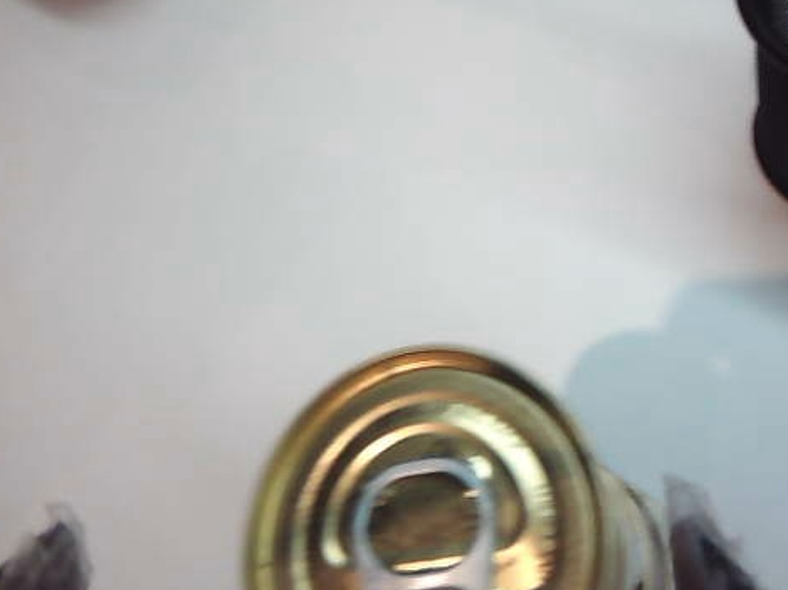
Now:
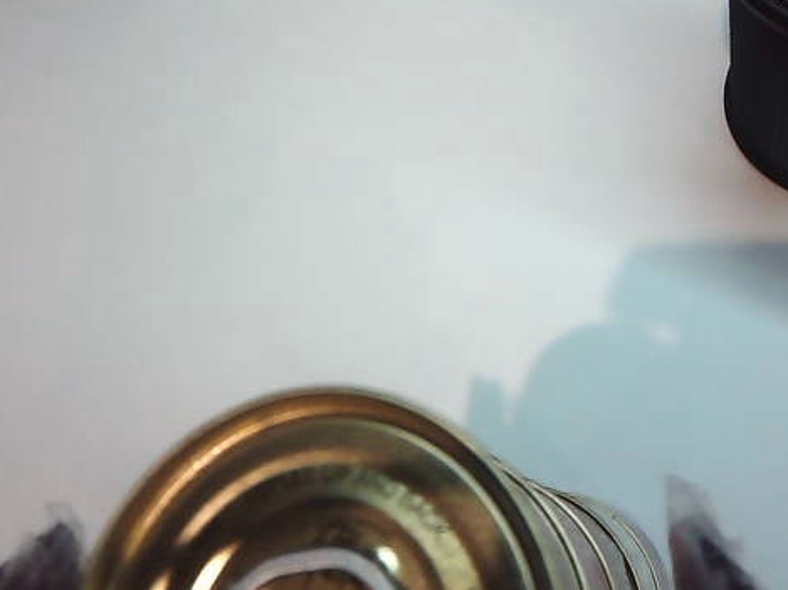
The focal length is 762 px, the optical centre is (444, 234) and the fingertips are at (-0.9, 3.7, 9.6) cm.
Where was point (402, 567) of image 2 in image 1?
[489, 471]
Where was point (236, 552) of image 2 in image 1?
[369, 461]
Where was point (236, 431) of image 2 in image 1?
[369, 376]
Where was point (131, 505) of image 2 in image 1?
[301, 419]
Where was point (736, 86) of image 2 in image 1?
[764, 126]
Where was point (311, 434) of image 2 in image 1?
[423, 380]
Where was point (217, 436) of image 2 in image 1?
[356, 379]
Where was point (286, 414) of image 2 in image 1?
[405, 365]
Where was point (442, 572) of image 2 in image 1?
[518, 475]
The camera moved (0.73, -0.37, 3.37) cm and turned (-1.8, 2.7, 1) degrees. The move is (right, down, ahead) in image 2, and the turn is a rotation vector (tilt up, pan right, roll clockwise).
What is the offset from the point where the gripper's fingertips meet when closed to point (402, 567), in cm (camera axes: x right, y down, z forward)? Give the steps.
Match in image 1: (489, 471)
Lens distortion: small
With the camera's turn undone = (489, 471) rotated by (1.8, -2.7, -1) degrees = (457, 444)
Shift in y = 444 - 567 = -123 px
Pixels from centre = 444 - 234 = 210 px
Depth = (focal length * move down - pixels from centre * move ahead) / shift = (762 * (-0.37) - 210 * 3.37) / (-123) = (-281.94 - 707.7) / (-123) = -989.64 / (-123) = 8.0 cm
Right of the camera = (x - centre x) * depth / focal length = (402 - 444) * 8.0 / 762 = -0.4 cm
Down from the camera = (y - centre y) * depth / focal length = (567 - 234) * 8.0 / 762 = 3.5 cm
Offset = (right, down, depth) - fingertips = (-0.4, 3.5, 8.0) - (-0.9, 3.7, 9.6) = (0.5, -0.2, -1.6) cm
Would closing now pinch that exact spot? yes
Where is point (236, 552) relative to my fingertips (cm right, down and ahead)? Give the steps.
Match in image 1: (369, 461)
Lens distortion: small
With the camera's turn undone = (369, 461) rotated by (1.8, -2.7, -1) degrees = (337, 438)
Shift in y = 438 - 552 = -114 px
Pixels from centre = 438 - 234 = 204 px
Depth = (focal length * move down - pixels from centre * move ahead) / shift = (762 * (-0.37) - 204 * 3.37) / (-114) = (-281.94 - 687.48) / (-114) = -969.42 / (-114) = 8.5 cm
Right of the camera = (x - centre x) * depth / focal length = (236 - 444) * 8.5 / 762 = -2.3 cm
Down from the camera = (y - centre y) * depth / focal length = (552 - 234) * 8.5 / 762 = 3.5 cm
Offset = (right, down, depth) - fingertips = (-2.3, 3.5, 8.5) - (-0.9, 3.7, 9.6) = (-1.4, -0.2, -1.1) cm
Would closing now pinch that exact spot? yes
